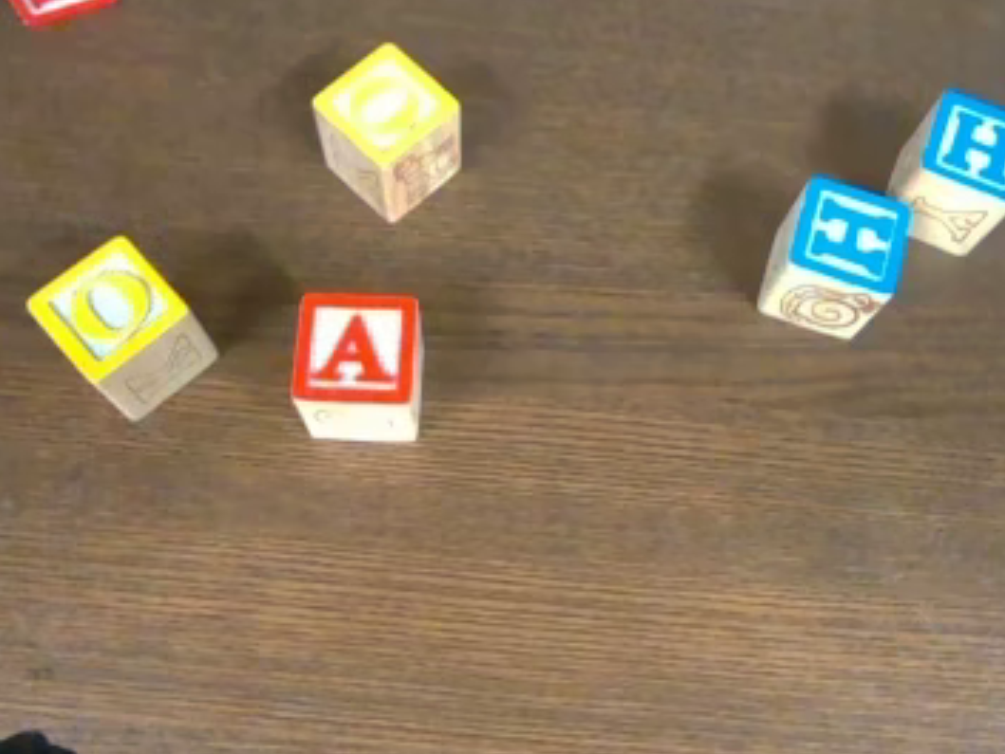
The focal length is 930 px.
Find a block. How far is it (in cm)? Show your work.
Pixel: (112, 311)
Opposite edges: (73, 269), (179, 392)
Span in pixels = √((179 − 73)² + (392 − 269)²) = 162 px
Physical span ≈ 4.2 cm
Distance from the camera = focal length × physical span ÷ span in pixels = 930 × 4.2 ÷ 162 = 24.1 cm
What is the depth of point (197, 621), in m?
0.24
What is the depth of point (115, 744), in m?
0.23
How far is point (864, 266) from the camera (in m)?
0.25
